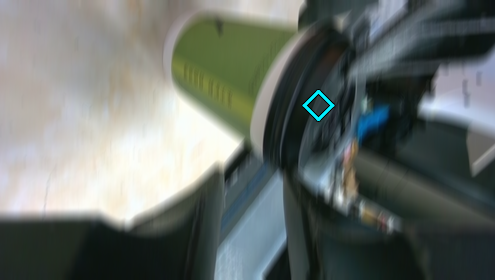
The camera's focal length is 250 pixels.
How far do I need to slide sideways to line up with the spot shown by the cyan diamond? Approximately 0.031m right.
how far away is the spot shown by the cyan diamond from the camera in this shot About 0.117m.
